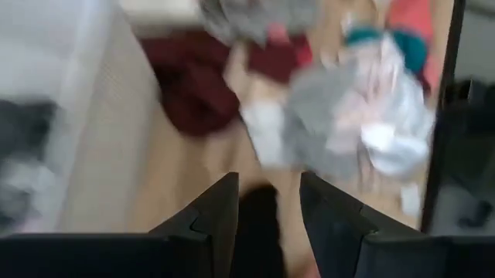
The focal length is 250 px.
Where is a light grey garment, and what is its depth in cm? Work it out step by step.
Pixel: (236, 18)
Endpoints: (203, 22), (315, 22)
Apparent size = 315 - 203 = 112 px
Physical size ~ 18.2 cm
Depth = focal length * physical size / apparent size = 250 * 18.2 / 112 = 40.6 cm
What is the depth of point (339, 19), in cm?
41.7
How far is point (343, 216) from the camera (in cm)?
6.8
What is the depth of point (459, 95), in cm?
39.3
